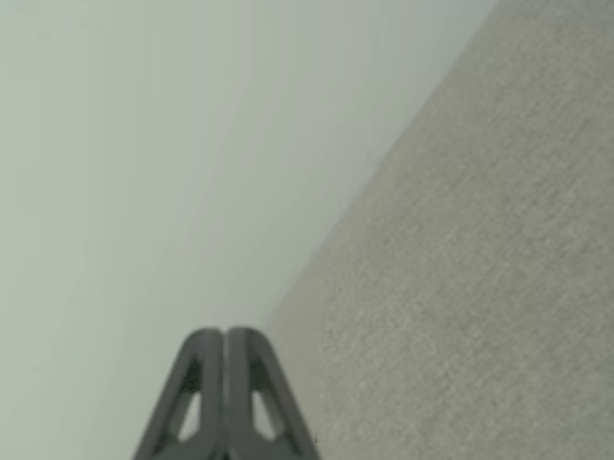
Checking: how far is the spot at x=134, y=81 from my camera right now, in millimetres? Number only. 590
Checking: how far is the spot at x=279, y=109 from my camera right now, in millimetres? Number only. 611
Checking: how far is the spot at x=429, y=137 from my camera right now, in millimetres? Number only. 404
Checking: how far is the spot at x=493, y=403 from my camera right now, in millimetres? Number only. 243
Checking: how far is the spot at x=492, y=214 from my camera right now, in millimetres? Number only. 299
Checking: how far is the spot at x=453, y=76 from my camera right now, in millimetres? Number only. 421
